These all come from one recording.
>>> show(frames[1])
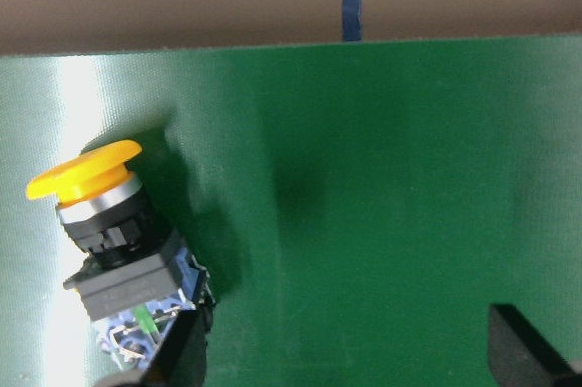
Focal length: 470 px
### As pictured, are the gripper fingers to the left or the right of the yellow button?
Right

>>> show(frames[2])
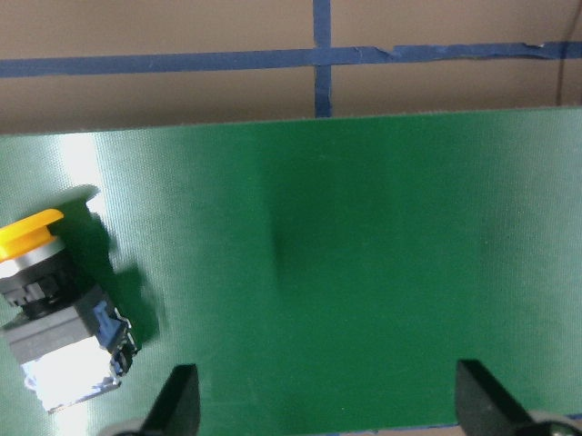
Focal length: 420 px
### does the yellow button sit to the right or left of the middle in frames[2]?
Left

